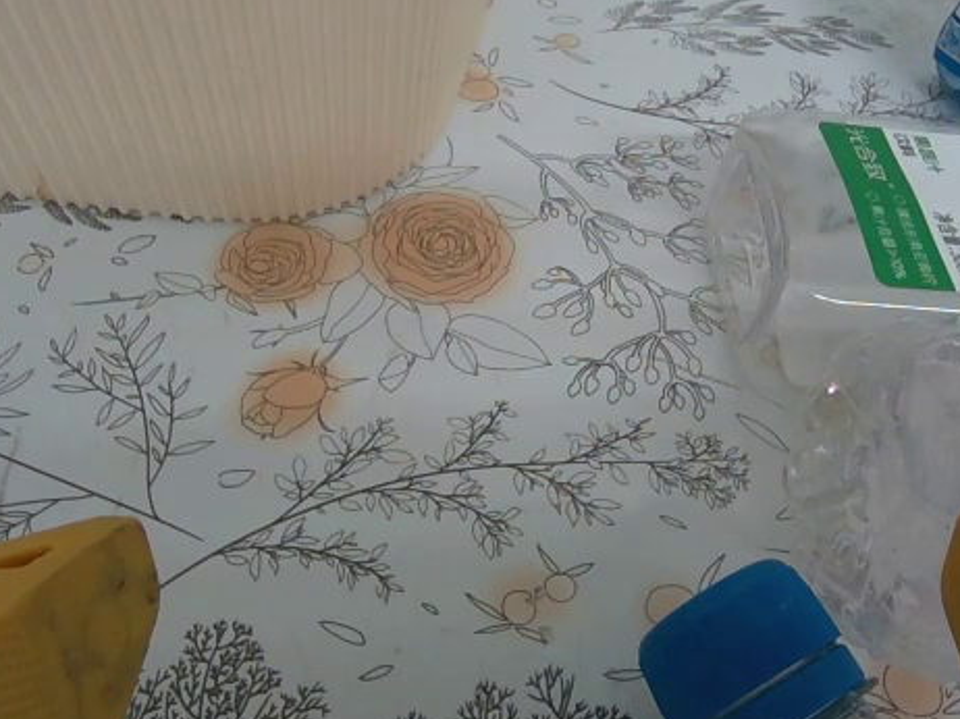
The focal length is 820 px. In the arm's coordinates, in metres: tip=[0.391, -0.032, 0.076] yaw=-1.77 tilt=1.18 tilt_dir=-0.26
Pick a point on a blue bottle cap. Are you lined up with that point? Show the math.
Blue bottle cap: pixel (749, 666)
Going straight down, the gripper lands at: (497, 706)
Gap right in the picture ≈ 0.033 m
Gap up in the picture ≈ -0.003 m
Picture right, in the arm's axes = (cos(yaw), sin(yaw)) = (cos(-1.77), sin(-1.77)) = (-0.198, -0.980)
Picture up, in the arm's axes = (-sin(yaw), cos(yaw)) = (0.980, -0.198)
Move = gap right × picture right + gap up × picture up = 0.033 × (-0.198, -0.980) + (-0.003) × (0.980, -0.198) = (-0.009, -0.032) m
Target = tip + move = (0.391, -0.032) + (-0.009, -0.032) = (0.382, -0.064) m
Length of the move = √((-0.009)² + (-0.032)²) = 0.033 m
Lined up (within 0.02 m)? 0.033 ≥ 0.02, so no
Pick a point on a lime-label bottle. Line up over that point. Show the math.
Lime-label bottle: pixel (956, 219)
Going straight down, the gripper lands at: (497, 706)
Gap right in the picture ≈ 0.099 m
Gap up in the picture ≈ 0.091 m
Picture right, in the arm's axes = (cos(yaw), sin(yaw)) = (cos(-1.77), sin(-1.77)) = (-0.198, -0.980)
Picture up, in the arm's axes = (-sin(yaw), cos(yaw)) = (0.980, -0.198)
Move = gap right × picture right + gap up × picture up = 0.099 × (-0.198, -0.980) + 0.091 × (0.980, -0.198) = (0.070, -0.115) m
Target = tip + move = (0.391, -0.032) + (0.070, -0.115) = (0.461, -0.147) m
Length of the move = √(0.070² + (-0.115)²) = 0.135 m
Lined up before the move (within 0.02 m)? 0.135 ≥ 0.02, so no
